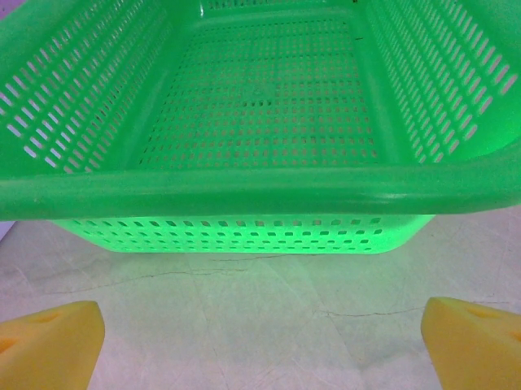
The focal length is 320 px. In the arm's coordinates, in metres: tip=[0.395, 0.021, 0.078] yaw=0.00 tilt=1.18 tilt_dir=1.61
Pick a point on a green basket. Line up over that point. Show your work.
Green basket: at (244, 193)
Where the gripper would land: (275, 370)
Gap right in the picture ≈ -0.002 m
Gap up in the picture ≈ 0.023 m
Picture right, in the arm's axes = (cos(yaw), sin(yaw)) = (cos(0.00), sin(0.00)) = (1.000, 0.000)
Picture up, in the arm's axes = (-sin(yaw), cos(yaw)) = (0.000, 1.000)
Move = gap right × picture right + gap up × picture up = -0.002 × (1.000, 0.000) + 0.023 × (0.000, 1.000) = (-0.002, 0.023) m
New position = tip + move = (0.395, 0.021) + (-0.002, 0.023) = (0.393, 0.044) m
Length of the move = √((-0.002)² + 0.023²) = 0.023 m
Lined up before the move (within 0.02 m)? 0.023 ≥ 0.02, so no
